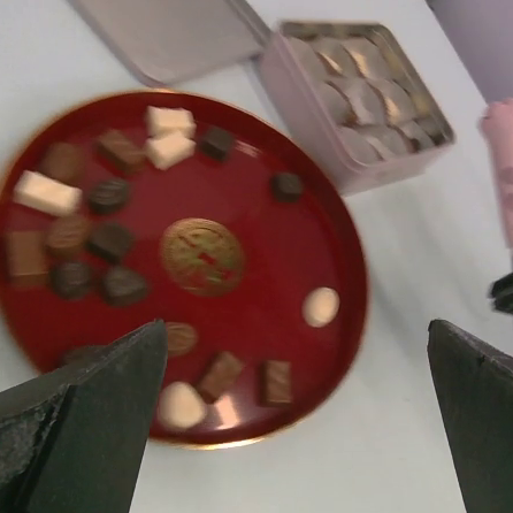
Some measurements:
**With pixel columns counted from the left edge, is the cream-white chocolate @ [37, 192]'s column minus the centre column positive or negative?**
negative

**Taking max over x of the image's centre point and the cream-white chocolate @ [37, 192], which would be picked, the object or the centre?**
the centre

